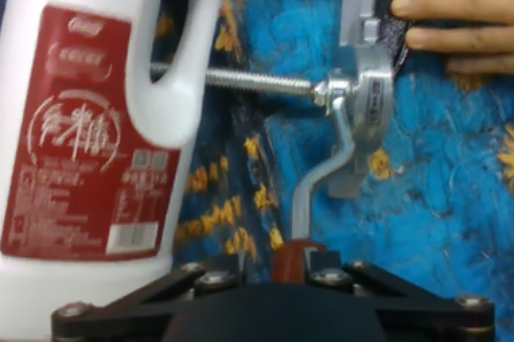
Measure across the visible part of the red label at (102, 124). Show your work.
Real size ≈ 13.4 cm
Edges: (78, 261), (121, 21)
Size in pixels = √((121 - 78)² + (261 - 21)²) = 244 px
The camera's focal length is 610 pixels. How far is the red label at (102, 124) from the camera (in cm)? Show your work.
Depth = focal length × real size / size in pixels = 610 × 13.4 / 244 = 33.5 cm
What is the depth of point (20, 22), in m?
0.33
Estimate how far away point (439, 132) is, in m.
0.47
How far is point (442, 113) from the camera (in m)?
0.47
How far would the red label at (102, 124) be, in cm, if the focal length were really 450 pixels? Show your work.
Depth = focal length × real size / size in pixels = 450 × 13.4 / 244 = 24.7 cm
